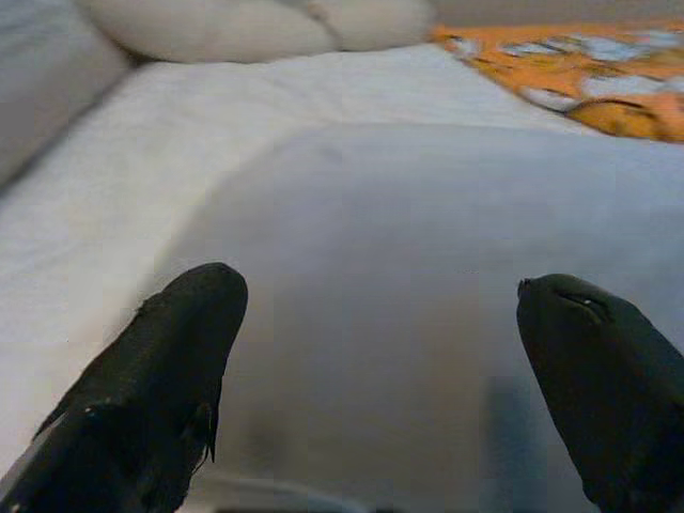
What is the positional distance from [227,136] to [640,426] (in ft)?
2.007

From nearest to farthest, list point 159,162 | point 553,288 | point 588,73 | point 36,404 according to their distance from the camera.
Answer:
point 553,288 → point 36,404 → point 159,162 → point 588,73

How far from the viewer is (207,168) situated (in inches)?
20.76

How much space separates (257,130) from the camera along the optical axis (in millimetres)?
618

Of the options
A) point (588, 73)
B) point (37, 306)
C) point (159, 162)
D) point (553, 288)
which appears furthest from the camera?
point (588, 73)

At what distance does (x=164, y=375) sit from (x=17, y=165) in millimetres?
595

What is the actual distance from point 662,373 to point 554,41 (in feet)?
3.500

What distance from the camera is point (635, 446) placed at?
2.56 inches

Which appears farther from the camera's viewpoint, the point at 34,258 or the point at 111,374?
the point at 34,258

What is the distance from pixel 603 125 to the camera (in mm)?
587

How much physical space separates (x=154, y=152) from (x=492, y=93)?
53.5cm

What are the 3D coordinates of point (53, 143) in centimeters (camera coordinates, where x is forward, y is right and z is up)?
(59.4, -39.9, 15.5)

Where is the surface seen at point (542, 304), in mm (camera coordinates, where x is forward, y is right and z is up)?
(92, 41, -10)

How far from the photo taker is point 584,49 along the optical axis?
0.877m

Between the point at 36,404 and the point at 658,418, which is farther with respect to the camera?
the point at 36,404

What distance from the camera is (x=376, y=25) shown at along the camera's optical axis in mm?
942

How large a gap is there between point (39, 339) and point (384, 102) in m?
0.576

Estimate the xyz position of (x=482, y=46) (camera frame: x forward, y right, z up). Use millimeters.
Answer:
(902, 282, 436)

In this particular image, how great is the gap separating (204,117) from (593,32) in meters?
0.883

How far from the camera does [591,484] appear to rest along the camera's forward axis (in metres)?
0.074

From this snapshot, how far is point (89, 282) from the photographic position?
0.362m

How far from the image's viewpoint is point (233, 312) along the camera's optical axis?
0.096 m

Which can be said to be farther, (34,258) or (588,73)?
(588,73)
